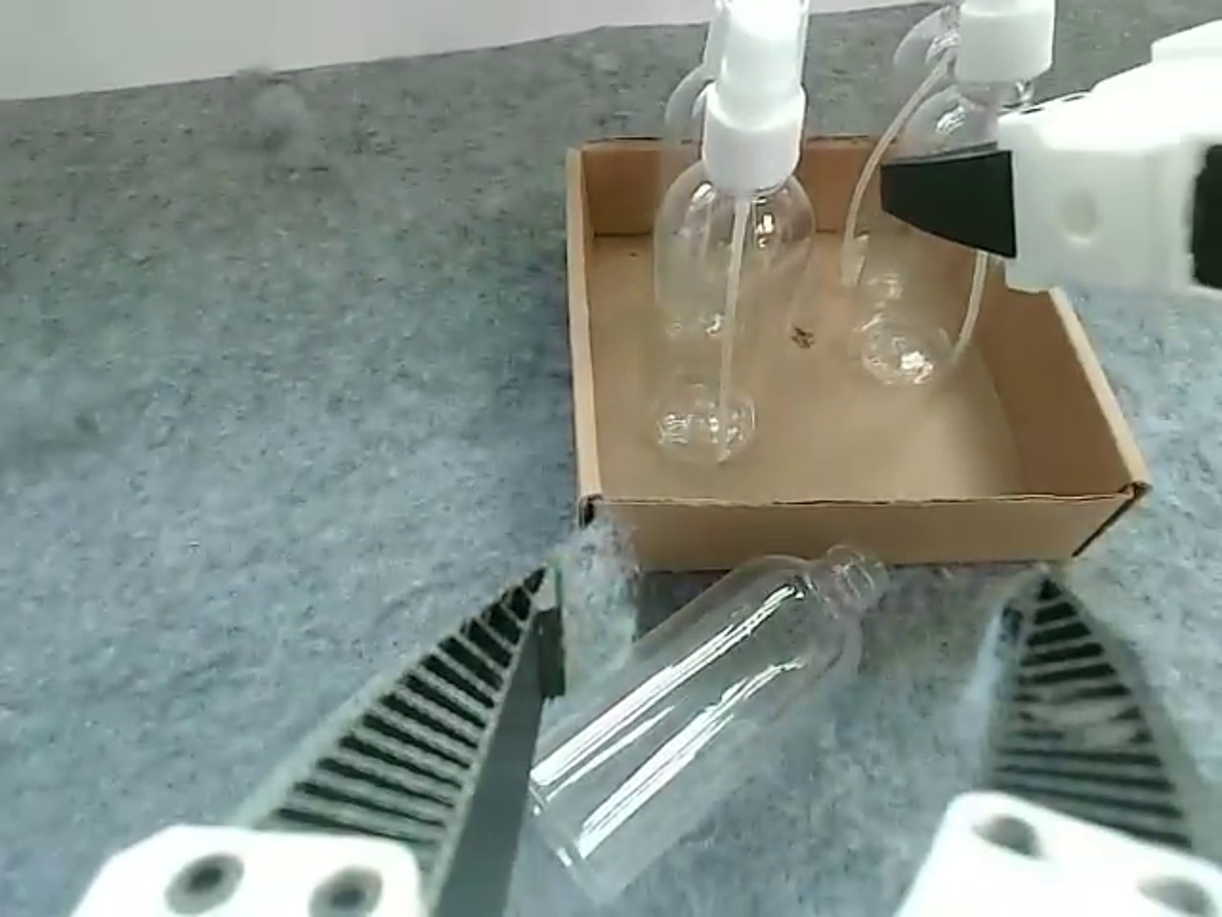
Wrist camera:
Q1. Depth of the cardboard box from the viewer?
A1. approximately 28.3cm

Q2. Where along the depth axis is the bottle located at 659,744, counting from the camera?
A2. approximately 22.9cm

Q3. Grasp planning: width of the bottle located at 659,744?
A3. approximately 4.5cm

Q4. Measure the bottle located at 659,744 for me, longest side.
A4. approximately 12.0cm

